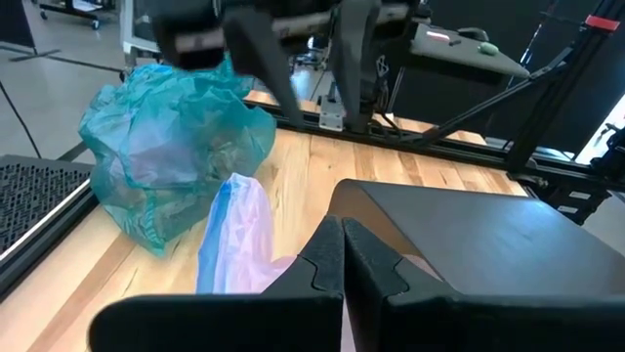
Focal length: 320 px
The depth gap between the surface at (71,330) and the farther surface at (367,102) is 33.6cm.
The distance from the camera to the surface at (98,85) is 224.7cm.
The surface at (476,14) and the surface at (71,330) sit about 269.9cm from each other.
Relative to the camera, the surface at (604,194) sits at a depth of 70.8cm.
